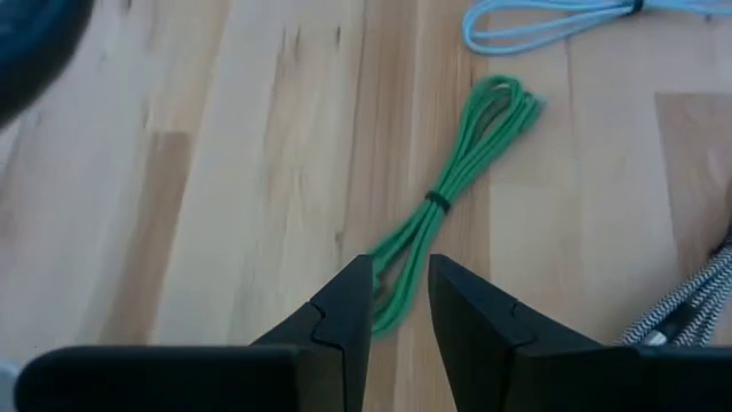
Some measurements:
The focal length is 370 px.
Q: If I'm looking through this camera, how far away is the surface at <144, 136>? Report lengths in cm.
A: About 23.2cm.
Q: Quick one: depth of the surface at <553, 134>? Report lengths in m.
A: About 0.198m.
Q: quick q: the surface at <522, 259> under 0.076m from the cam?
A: No.
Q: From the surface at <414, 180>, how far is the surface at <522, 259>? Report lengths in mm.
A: About 67mm.
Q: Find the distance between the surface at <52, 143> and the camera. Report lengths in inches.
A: About 9.5in.
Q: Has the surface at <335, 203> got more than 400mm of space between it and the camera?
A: No.
